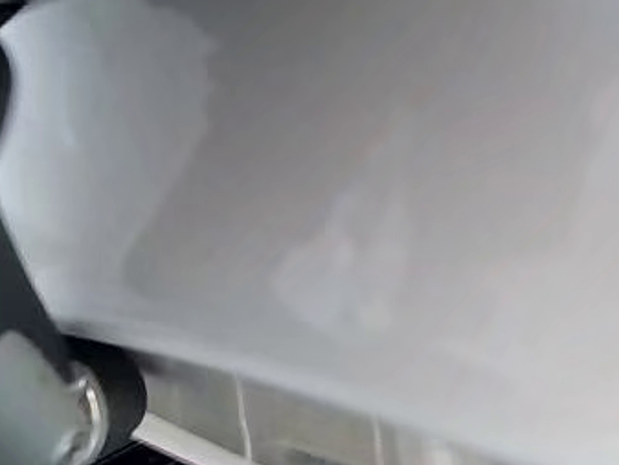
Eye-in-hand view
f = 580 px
the spot at (57, 100) camera distance:
7.7 centimetres.
the spot at (353, 234) distance from viewpoint:
8.8 centimetres.
d(the spot at (601, 32), the spot at (518, 350)):
4.6 centimetres.
measured depth of the spot at (331, 72):
7.9 centimetres.
estimated 3D distance, the spot at (353, 234) to the spot at (331, 72):
2.5 centimetres.
